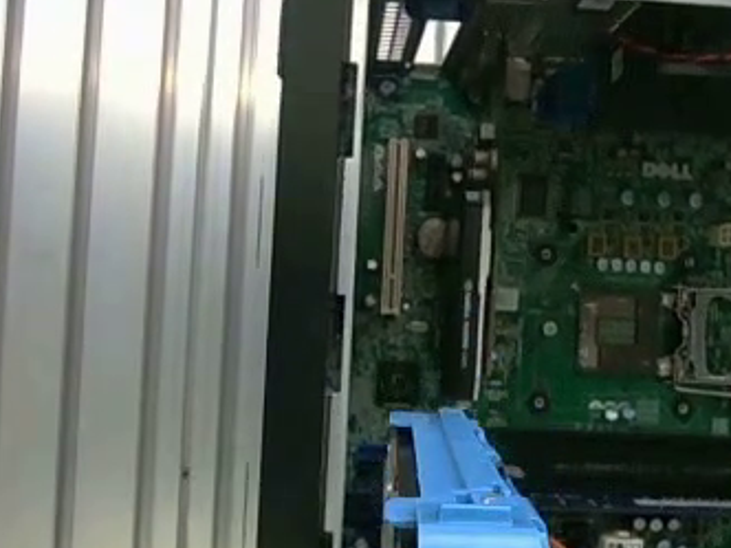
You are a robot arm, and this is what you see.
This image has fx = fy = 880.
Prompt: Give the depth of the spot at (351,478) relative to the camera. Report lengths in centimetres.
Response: 43 cm

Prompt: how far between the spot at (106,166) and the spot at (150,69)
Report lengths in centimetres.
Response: 5 cm

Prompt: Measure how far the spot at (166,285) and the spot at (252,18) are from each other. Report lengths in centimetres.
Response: 14 cm

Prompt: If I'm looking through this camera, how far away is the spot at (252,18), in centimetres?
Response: 46 cm

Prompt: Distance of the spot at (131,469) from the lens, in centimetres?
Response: 45 cm

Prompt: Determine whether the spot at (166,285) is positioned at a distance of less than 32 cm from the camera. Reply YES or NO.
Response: NO

